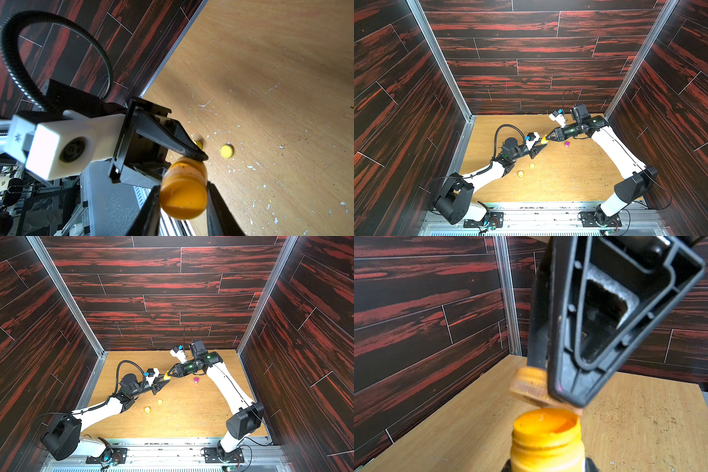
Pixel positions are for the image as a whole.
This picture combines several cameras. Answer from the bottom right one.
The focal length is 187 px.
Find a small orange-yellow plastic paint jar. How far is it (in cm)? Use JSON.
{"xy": [546, 469], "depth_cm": 6.8}
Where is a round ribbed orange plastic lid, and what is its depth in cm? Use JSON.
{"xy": [529, 385], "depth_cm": 7.7}
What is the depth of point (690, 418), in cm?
45.4
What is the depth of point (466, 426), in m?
0.48
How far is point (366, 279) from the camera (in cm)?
35.9
